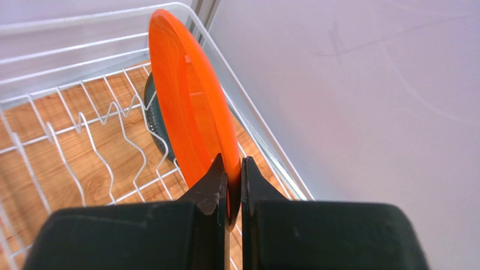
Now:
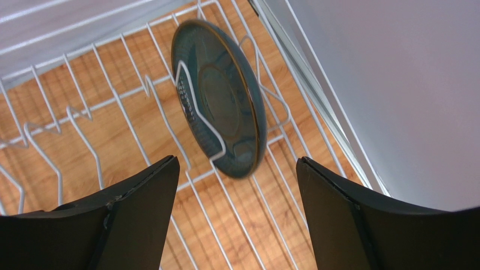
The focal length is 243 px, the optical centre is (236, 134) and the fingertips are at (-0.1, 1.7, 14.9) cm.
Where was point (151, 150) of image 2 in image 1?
[123, 160]
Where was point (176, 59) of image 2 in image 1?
[149, 91]
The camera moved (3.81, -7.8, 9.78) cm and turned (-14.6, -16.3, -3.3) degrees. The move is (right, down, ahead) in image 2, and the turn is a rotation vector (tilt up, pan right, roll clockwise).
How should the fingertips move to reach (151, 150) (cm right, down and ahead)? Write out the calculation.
Same point in image 1: (123, 160)
Lens distortion: small
Without the rotation = (123, 160) rotated by (14.6, 16.3, 3.3) degrees = (199, 94)
Shift in y = 94 − 150 = -56 px
Pixels from centre = 94 − 134 = -40 px
Depth = (focal length × move down − pixels from centre × move ahead) ÷ shift = (243 × (-7.8) − (-40) × 9.78) ÷ (-56) = (-1895.4 − (-391.2)) ÷ (-56) = -1504.2 ÷ (-56) = 26.9 cm
Right of the camera = (x − centre x) × depth ÷ focal length = (151 − 236) × 26.9 ÷ 243 = -9.4 cm
Down from the camera = (y − centre y) × depth ÷ focal length = (150 − 134) × 26.9 ÷ 243 = 1.8 cm
Offset = (right, down, depth) − fingertips = (-9.4, 1.8, 26.9) − (-0.1, 1.7, 14.9) = (-9.3, 0.1, 12.0) cm
Between the fingers? no
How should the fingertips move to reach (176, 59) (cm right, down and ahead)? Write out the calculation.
Same point in image 1: (149, 91)
Lens distortion: small
Without the rotation = (149, 91) rotated by (14.6, 16.3, 3.3) degrees = (222, 24)
Shift in x = 222 − 176 = 46 px
Pixels from centre = 222 − 236 = -14 px
Depth = (focal length × move right − pixels from centre × move ahead) ÷ shift = (243 × 3.81 − (-14) × 9.78) ÷ 46 = (925.83 − (-136.92)) ÷ 46 = 1062.75 ÷ 46 = 23.1 cm
Right of the camera ≈ -5.8 cm
Down from the camera ≈ -7.2 cm
Offset = (right, down, depth) − fingertips = (-5.8, -7.2, 23.1) − (-0.1, 1.7, 14.9) = (-5.7, -8.9, 8.2) cm
Between the fingers? no
